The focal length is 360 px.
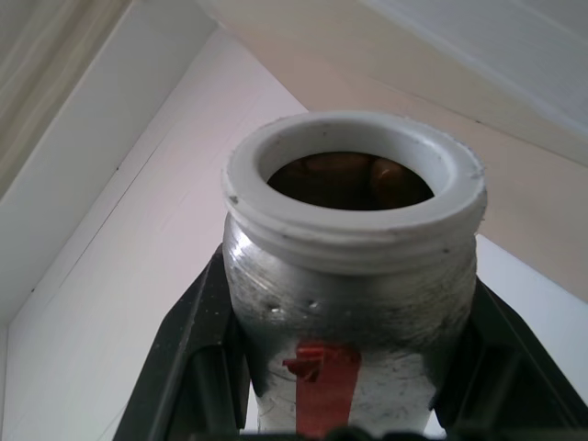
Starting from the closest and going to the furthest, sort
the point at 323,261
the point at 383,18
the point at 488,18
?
the point at 323,261 < the point at 488,18 < the point at 383,18

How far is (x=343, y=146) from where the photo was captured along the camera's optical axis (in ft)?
0.215

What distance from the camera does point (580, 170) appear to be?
19.0 cm

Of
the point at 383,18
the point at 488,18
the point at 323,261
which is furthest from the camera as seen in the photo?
the point at 383,18

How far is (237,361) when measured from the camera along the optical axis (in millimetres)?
65

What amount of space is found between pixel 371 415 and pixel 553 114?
0.159m

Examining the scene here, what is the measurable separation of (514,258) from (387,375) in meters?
0.566

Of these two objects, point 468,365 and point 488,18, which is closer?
point 468,365

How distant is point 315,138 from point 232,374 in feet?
0.144

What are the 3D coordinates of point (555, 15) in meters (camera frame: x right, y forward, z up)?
(0.081, 0.112, 0.064)

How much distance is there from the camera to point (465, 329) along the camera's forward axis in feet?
0.211

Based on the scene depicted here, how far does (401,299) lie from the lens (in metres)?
0.054

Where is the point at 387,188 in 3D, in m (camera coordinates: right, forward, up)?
(0.017, 0.068, 0.006)

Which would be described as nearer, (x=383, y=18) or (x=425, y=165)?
(x=425, y=165)

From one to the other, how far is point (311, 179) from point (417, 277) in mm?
27

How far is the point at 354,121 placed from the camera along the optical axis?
0.063m

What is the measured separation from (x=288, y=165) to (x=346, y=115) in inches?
0.53

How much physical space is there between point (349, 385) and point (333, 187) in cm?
3.6

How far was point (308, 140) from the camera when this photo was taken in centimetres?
6.4

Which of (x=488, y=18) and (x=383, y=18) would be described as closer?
(x=488, y=18)

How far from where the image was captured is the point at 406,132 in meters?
0.062

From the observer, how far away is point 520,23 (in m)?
0.124

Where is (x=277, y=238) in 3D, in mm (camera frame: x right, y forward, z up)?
(-2, 52, -2)
